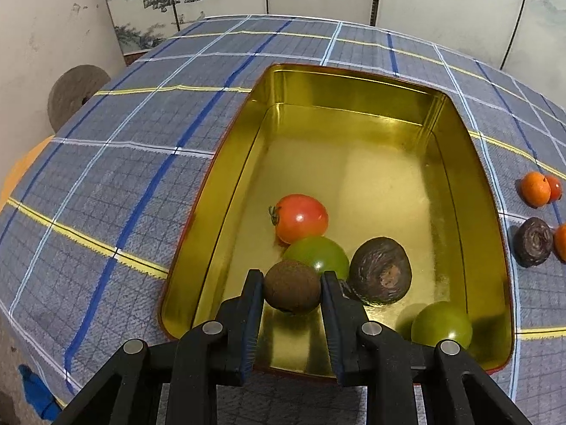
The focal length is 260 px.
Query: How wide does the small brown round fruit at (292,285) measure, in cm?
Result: Best guess: 2.5 cm.
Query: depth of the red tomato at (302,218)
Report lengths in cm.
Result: Close to 15.3 cm.
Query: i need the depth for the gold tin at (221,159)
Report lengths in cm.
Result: The gold tin at (221,159) sits about 15.7 cm away.
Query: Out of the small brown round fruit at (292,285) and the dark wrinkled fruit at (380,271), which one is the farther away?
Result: The dark wrinkled fruit lies farther out.
